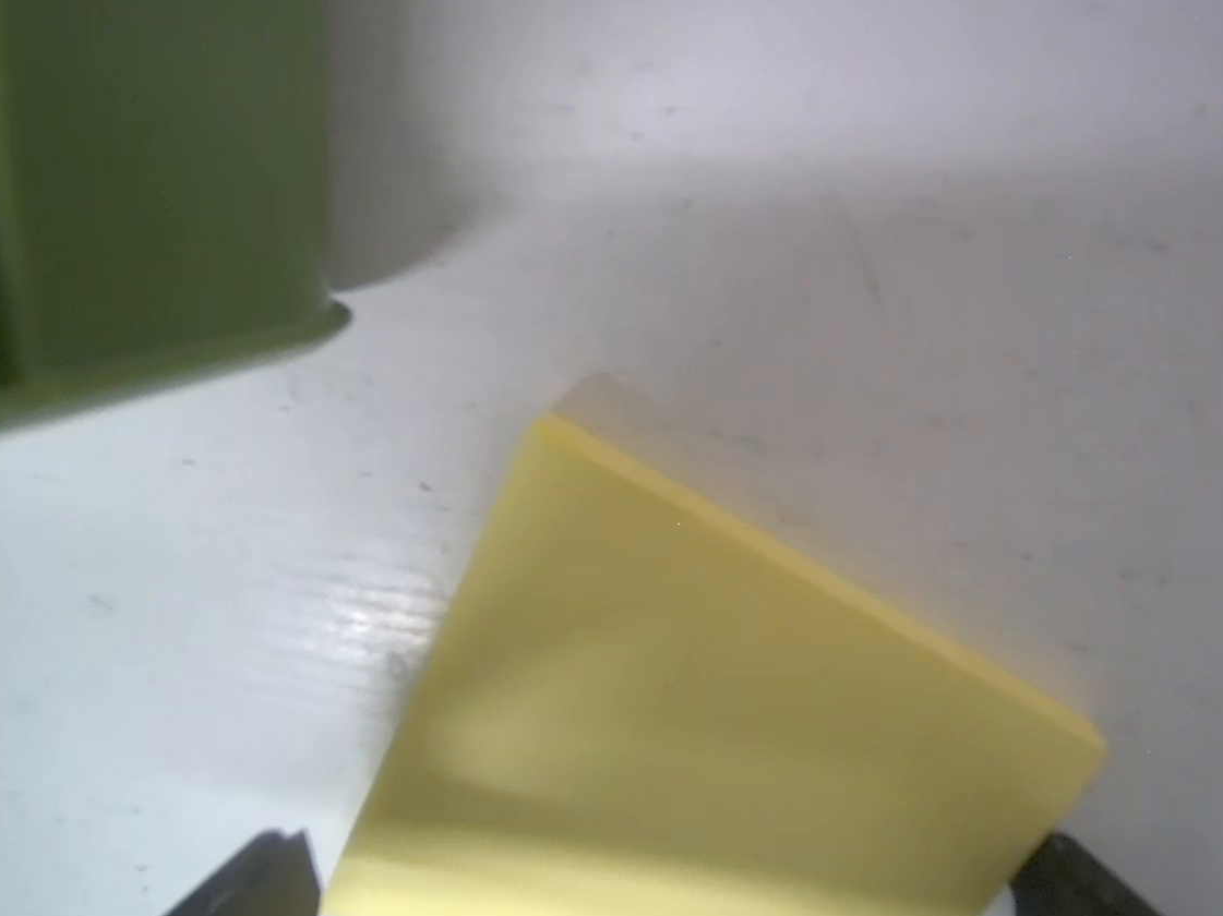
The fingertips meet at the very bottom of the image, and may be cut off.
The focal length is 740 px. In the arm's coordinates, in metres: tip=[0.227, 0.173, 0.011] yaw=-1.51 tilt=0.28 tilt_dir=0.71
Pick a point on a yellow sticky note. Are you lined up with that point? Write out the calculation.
Yellow sticky note: at (712, 799)
Going straight down, the gripper lands at: (651, 848)
Gap right in the image ≈ 0.008 m
Gap up in the image ≈ 0.009 m
Image right, in the arm's axes = (cos(yaw), sin(yaw)) = (cos(-1.51), sin(-1.51)) = (0.061, -0.998)
Image up, in the arm's axes = (-sin(yaw), cos(yaw)) = (0.998, 0.061)
Move = gap right * image right + gap up * image up = 0.008 * (0.061, -0.998) + 0.009 * (0.998, 0.061) = (0.009, -0.007) m
Target = tip + move = (0.227, 0.173) + (0.009, -0.007) = (0.236, 0.166) m
Distance to move = sqrt(0.009^2 + (-0.007)^2) = 0.011 m
Lined up (within 0.02 m)? 0.011 < 0.02, so yes
